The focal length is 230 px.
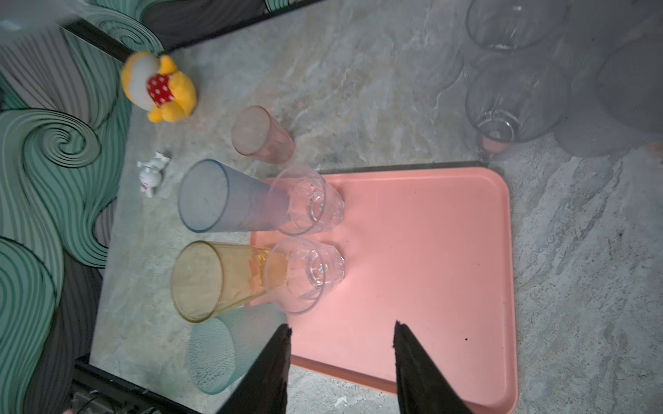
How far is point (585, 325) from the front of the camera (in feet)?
0.804

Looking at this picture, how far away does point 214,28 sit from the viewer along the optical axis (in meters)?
0.554

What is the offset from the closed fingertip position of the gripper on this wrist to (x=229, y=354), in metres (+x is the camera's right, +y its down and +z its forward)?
(-0.124, 0.109, 0.168)

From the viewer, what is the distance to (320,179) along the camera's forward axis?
0.280 meters

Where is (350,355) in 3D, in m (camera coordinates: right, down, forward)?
(0.014, 0.199, 0.325)

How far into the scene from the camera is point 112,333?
1.703 ft

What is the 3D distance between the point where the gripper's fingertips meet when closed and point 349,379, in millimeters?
278

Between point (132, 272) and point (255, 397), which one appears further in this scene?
point (132, 272)

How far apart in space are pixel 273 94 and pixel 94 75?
0.525 m

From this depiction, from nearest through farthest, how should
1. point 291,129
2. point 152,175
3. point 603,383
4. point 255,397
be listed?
point 255,397, point 603,383, point 291,129, point 152,175

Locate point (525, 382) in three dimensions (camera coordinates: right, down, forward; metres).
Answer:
(0.203, 0.184, 0.256)

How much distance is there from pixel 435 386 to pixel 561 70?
38.5 centimetres

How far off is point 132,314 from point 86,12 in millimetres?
656

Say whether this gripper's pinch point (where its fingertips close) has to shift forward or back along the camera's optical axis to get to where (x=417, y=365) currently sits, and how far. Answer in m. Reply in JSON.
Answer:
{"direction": "back", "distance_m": 0.023}

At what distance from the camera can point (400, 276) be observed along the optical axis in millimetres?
316

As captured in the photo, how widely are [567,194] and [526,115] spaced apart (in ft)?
0.331

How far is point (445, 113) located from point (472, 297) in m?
0.230

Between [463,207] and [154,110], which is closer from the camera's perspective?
[463,207]

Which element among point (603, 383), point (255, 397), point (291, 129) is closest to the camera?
point (255, 397)

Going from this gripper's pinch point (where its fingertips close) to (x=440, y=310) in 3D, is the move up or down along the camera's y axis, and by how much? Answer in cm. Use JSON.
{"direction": "down", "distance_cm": 7.5}

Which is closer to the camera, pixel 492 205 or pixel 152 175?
pixel 492 205

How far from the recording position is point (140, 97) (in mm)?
505

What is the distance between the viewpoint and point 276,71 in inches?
17.86

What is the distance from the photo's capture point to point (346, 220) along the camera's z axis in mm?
355

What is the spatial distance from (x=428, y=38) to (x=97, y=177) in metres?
0.809

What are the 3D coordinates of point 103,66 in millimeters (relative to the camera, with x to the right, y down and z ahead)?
(-619, -336, 606)

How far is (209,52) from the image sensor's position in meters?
0.533
